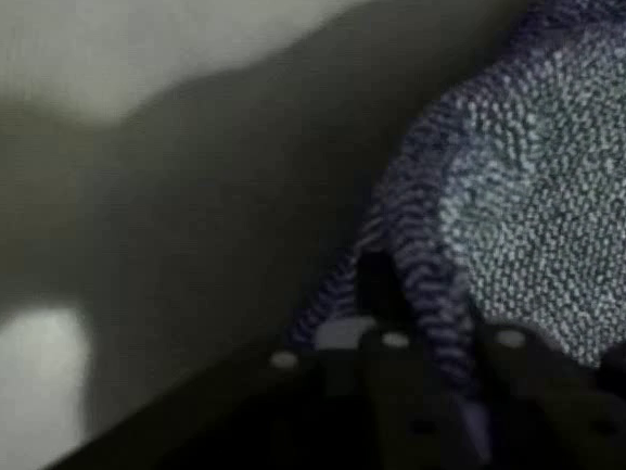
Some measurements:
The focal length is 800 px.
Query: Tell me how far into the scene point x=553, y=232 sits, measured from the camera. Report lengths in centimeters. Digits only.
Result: 21.0
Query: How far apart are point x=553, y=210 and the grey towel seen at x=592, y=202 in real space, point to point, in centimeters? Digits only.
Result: 1.6
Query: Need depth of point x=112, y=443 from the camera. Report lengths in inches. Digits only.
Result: 3.9
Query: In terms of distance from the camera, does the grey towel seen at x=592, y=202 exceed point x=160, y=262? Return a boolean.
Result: True
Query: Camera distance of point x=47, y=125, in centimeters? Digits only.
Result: 16.5
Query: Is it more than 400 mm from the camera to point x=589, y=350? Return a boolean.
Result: False
